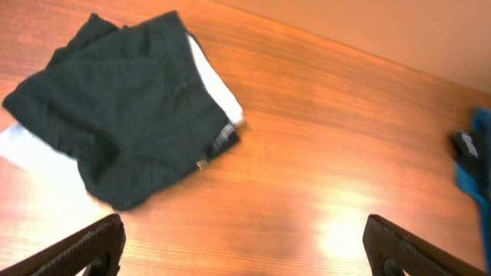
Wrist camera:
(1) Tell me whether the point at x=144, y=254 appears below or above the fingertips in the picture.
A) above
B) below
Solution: B) below
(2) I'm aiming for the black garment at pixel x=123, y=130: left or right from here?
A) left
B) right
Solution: A) left
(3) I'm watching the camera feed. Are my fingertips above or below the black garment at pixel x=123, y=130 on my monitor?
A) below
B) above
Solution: A) below
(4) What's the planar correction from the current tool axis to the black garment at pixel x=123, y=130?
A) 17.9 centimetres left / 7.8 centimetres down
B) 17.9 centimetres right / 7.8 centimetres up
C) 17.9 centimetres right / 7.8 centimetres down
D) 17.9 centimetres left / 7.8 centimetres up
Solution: A) 17.9 centimetres left / 7.8 centimetres down
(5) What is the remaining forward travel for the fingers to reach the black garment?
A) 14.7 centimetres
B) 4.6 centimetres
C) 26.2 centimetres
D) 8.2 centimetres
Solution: C) 26.2 centimetres
